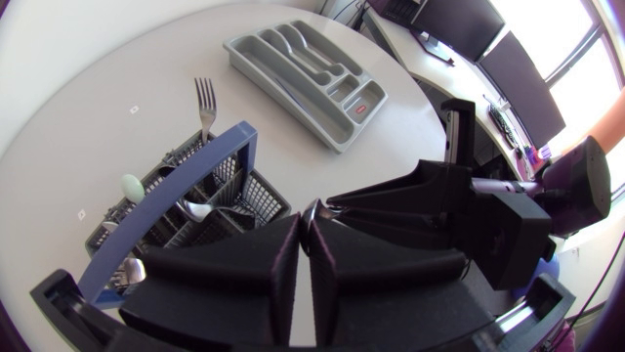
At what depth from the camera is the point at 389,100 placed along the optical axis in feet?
2.019

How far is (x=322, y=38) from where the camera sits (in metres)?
0.574

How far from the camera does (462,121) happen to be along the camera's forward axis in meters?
0.122

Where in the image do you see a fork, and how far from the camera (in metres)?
(204, 98), 0.237 metres

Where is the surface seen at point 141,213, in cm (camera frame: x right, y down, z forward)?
(-10.3, 3.4, 11.0)

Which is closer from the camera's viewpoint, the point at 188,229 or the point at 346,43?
the point at 188,229

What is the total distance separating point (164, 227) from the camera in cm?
20.9

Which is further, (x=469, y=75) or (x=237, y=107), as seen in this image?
(x=469, y=75)

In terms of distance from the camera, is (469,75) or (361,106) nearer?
(361,106)

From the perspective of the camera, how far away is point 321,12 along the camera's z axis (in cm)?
76.5

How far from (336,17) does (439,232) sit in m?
1.350

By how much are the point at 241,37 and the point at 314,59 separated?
8.14 inches

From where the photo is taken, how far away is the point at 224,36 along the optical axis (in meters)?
0.521

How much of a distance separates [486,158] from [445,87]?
1.523 m

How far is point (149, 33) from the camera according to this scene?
0.446 m

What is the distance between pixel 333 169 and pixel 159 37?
582 millimetres

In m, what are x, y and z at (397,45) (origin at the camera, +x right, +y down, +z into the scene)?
(0.446, -0.537, 0.878)

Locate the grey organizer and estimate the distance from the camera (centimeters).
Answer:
[304, 79], 46.9 centimeters

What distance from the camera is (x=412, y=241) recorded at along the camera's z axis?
0.124 m
